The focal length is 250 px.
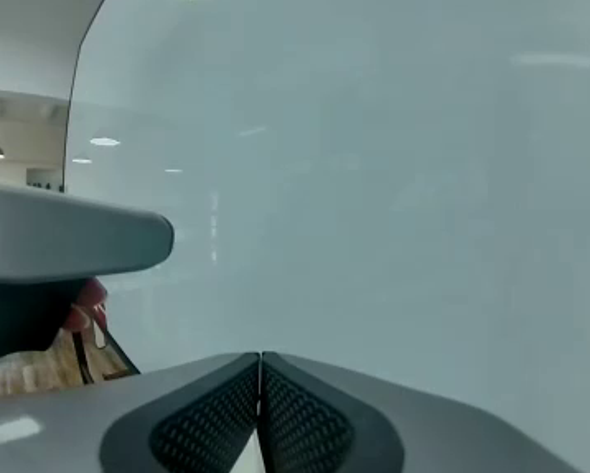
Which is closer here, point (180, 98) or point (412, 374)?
point (412, 374)

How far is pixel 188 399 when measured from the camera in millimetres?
61

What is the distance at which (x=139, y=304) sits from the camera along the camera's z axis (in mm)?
320

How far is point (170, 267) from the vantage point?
262 mm

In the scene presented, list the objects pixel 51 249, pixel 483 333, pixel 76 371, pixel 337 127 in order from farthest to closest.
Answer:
pixel 76 371
pixel 337 127
pixel 483 333
pixel 51 249

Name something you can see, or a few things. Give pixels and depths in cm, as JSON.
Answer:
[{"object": "whiteboard", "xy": [424, 144], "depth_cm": 12.0}]

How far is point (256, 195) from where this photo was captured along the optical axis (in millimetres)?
187

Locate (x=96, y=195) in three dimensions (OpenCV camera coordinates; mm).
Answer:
(-399, -84, 405)

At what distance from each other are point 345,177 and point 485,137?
0.077 m

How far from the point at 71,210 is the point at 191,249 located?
181mm

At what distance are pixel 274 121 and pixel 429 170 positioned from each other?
0.110m

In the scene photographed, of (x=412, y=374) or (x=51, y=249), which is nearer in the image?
(x=51, y=249)

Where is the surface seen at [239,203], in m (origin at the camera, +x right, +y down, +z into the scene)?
(-0.045, -0.027, 0.197)

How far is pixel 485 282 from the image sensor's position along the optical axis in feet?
0.353

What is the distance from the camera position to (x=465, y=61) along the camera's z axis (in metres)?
0.101

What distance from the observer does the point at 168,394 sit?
6.2 centimetres

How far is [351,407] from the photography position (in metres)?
0.065

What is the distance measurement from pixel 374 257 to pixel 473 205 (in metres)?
0.058
